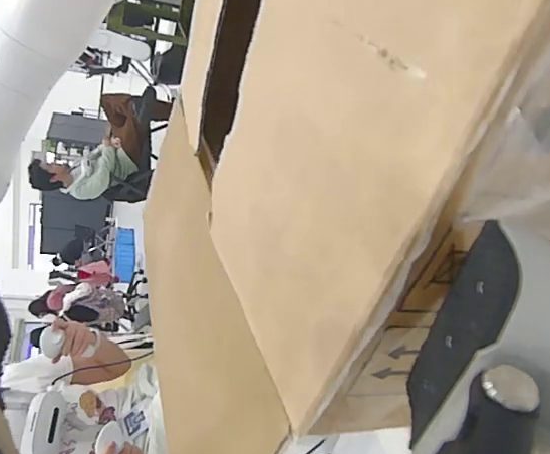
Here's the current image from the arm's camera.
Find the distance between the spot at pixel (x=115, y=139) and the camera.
Depth: 321.1 centimetres.
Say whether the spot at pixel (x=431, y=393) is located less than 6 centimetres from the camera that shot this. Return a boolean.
false
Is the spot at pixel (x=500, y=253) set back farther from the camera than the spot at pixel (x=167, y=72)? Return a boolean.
false
